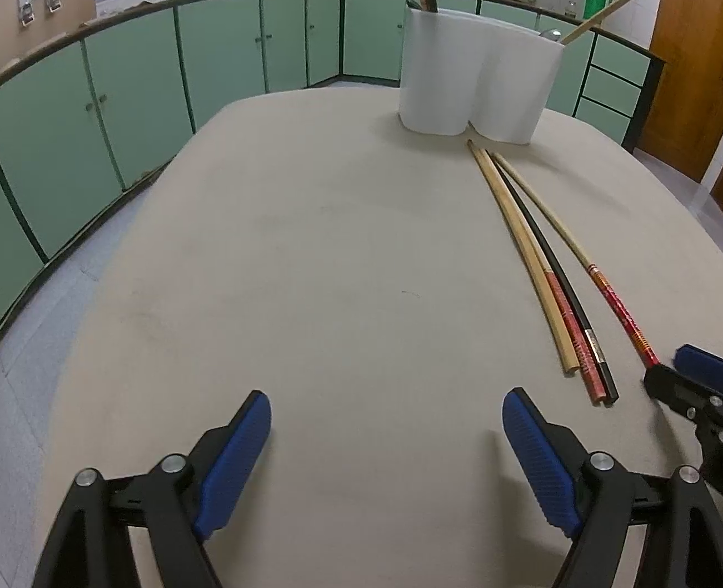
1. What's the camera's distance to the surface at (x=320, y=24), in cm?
approx. 168.2 cm
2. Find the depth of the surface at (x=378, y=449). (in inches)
approx. 4.6 in
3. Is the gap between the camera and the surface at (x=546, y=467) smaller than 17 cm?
yes
